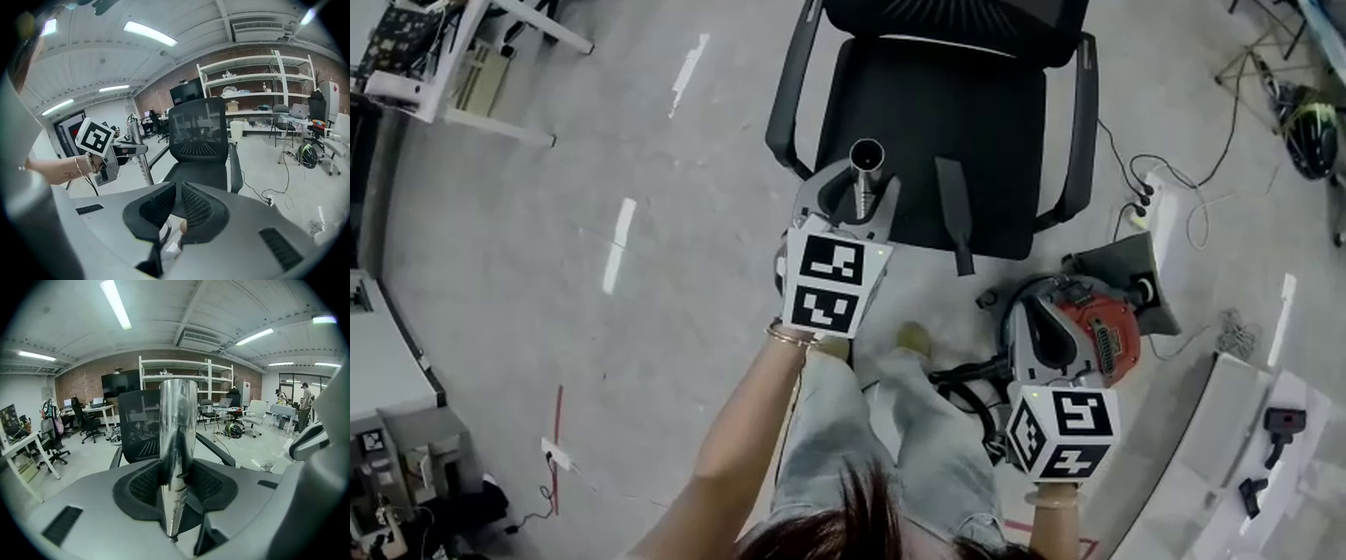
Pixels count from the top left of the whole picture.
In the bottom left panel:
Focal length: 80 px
Q1. Tell me the distance from the viewpoint to the spot at [243, 464]. [cm] Roughly is fine. Don't use digits.
A1. Ninety-nine centimetres.

Q2. Which is nearest the camera out of the spot at [206, 372] and the spot at [224, 426]?
A2. The spot at [224, 426].

Q3. which of the spot at [124, 362] and the spot at [204, 384] does the camera see from farther away
A3. The spot at [204, 384].

